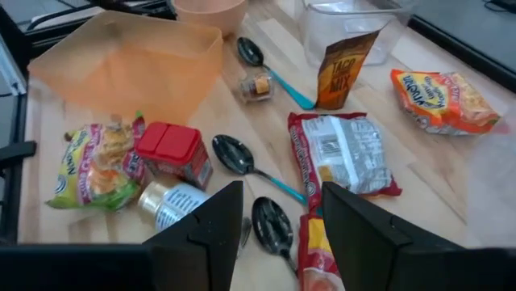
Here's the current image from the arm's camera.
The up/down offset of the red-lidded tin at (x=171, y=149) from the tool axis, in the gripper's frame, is 1.7 inches down.
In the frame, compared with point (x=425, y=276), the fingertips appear higher.
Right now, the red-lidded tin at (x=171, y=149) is 7.8 inches from the gripper tips.
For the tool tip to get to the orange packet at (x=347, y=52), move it 4.0 inches to the right, 2.0 inches up and 10.0 inches forward.
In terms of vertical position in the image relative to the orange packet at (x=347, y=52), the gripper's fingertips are further down.
